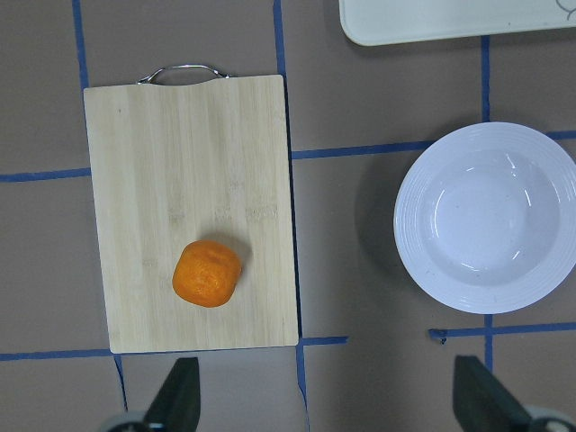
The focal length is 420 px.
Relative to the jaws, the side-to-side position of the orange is 10.5cm to the left.
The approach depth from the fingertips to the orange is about 28.8cm.
